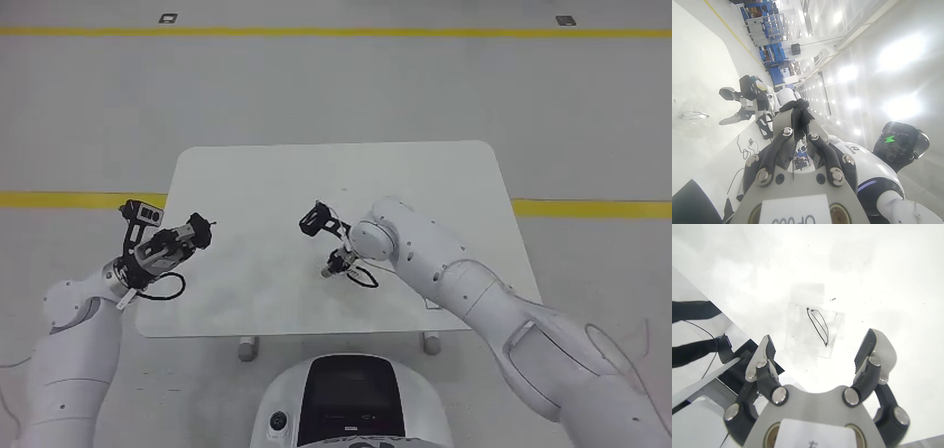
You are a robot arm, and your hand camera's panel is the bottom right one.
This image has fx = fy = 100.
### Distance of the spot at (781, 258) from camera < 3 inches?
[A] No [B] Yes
A

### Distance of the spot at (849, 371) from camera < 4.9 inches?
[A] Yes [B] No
B

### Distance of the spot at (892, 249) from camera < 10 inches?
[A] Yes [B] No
A

